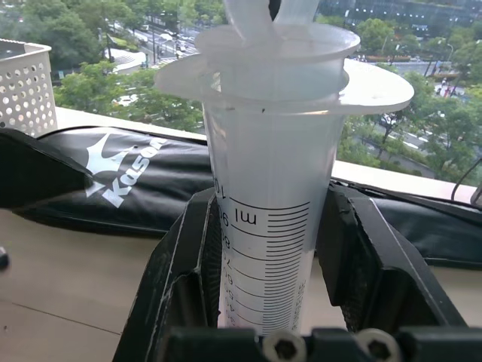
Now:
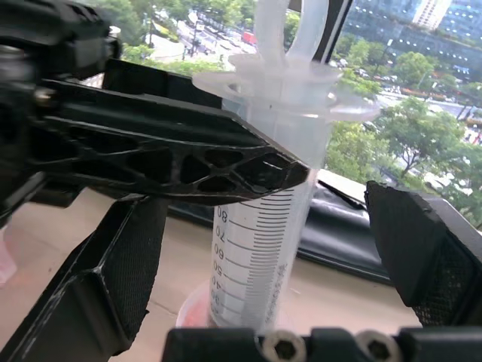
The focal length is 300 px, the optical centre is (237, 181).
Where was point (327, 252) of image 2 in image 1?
hidden
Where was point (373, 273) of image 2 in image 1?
hidden
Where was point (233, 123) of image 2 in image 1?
moved
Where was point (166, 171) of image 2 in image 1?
moved
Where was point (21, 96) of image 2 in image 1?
out of view
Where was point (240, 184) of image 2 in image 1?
moved
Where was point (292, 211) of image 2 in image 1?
moved
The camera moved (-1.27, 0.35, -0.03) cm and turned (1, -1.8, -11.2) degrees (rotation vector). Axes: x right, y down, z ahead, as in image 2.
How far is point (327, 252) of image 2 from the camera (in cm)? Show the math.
Same point in image 1: hidden, so can't triangulate
Estimated depth ≈ 32.6 cm
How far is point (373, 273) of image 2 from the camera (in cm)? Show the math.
Same point in image 1: hidden, so can't triangulate
Estimated depth ≈ 31.3 cm
